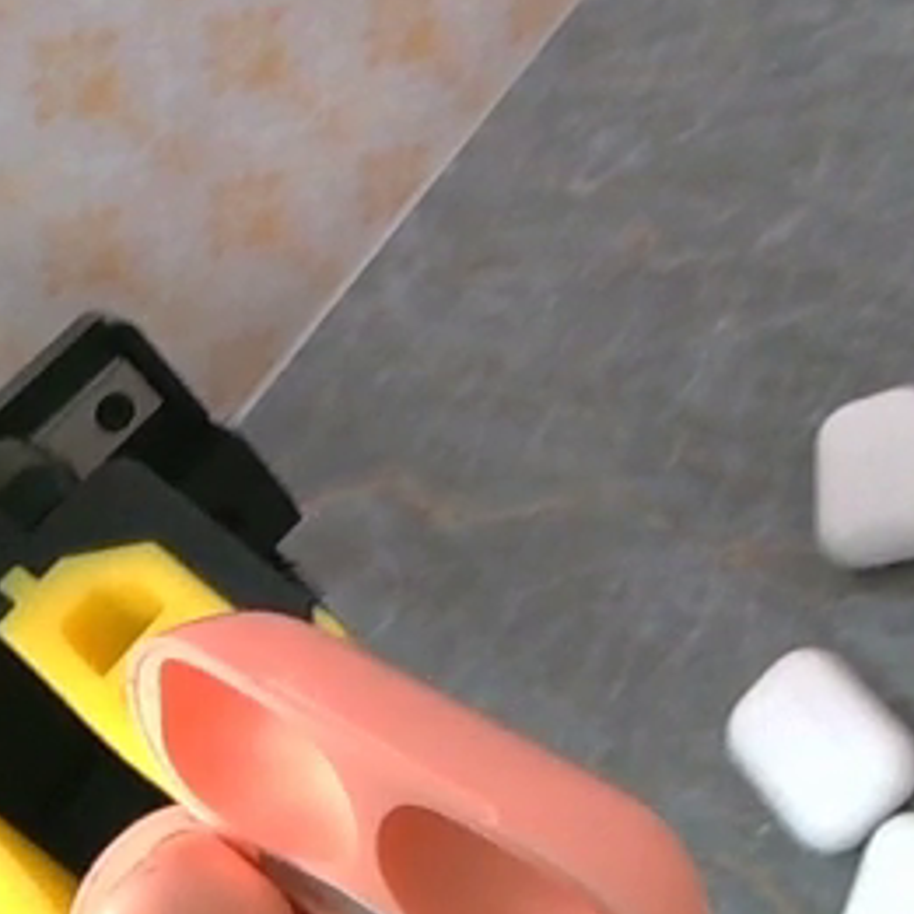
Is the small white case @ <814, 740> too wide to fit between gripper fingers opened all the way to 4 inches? No
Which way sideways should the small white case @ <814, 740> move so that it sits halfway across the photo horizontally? Left
